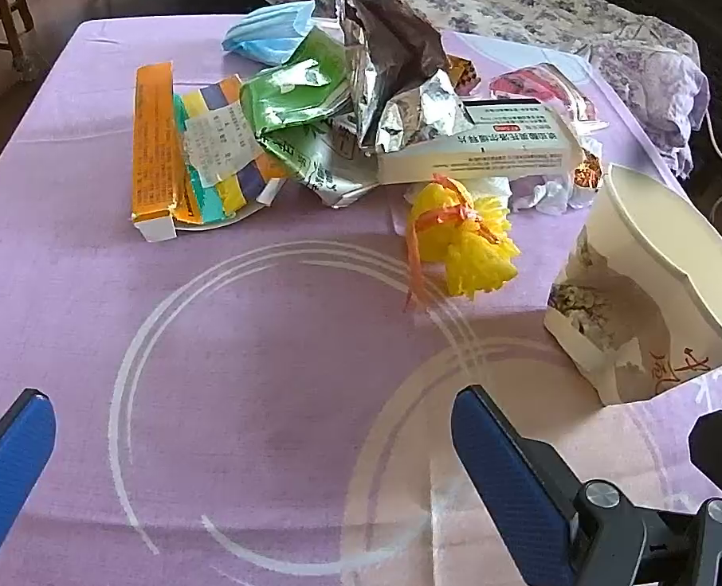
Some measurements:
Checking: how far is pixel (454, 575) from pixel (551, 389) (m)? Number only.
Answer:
0.090
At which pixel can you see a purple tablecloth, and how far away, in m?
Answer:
(64, 350), 0.172 metres
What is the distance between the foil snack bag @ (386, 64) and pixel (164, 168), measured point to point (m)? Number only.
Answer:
0.110
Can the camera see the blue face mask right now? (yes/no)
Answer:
Yes.
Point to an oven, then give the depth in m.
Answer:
No oven in view.
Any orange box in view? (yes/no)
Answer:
Yes.
